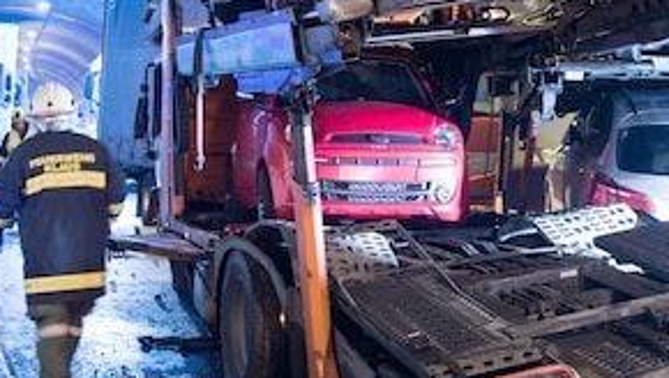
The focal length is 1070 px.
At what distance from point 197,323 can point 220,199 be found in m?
1.13

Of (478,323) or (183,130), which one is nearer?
(478,323)

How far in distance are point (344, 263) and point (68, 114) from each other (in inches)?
79.6

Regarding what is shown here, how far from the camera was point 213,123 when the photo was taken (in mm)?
9746

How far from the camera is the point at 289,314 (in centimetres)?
640

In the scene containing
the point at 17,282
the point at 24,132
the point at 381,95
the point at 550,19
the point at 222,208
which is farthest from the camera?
the point at 24,132

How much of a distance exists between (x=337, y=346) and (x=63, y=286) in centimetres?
169

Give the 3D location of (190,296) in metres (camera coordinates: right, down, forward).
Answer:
(-1.33, 0.99, 10.21)

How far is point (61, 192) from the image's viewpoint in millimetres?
6423

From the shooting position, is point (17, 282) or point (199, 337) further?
point (17, 282)

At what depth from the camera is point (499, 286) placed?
19.6ft

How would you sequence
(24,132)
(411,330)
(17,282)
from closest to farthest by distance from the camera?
(411,330) < (17,282) < (24,132)

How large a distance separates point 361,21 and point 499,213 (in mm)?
3617

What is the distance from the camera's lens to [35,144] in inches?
258

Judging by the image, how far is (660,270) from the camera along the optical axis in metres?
6.06

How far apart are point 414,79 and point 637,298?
3171 millimetres

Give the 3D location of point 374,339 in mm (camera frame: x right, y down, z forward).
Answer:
(210, 765, 5503)

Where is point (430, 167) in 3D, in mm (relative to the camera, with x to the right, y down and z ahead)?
(701, -160, 7790)

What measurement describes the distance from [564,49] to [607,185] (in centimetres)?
219

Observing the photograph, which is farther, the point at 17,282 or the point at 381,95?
the point at 17,282

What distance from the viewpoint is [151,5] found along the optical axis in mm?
11051

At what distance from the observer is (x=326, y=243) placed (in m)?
6.36

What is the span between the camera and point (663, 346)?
5320 mm
